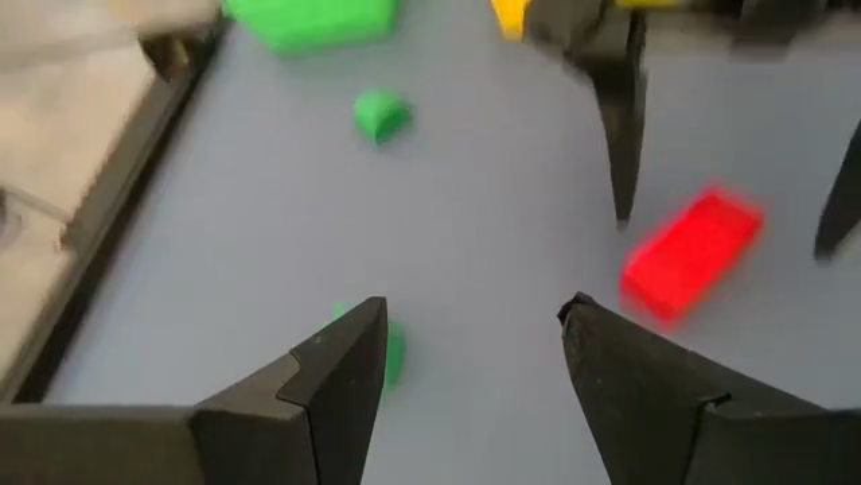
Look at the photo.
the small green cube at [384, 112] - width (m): 0.036
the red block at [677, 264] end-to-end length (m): 0.063
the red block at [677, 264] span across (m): 0.030
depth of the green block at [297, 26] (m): 0.393
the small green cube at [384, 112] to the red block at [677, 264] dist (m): 0.210
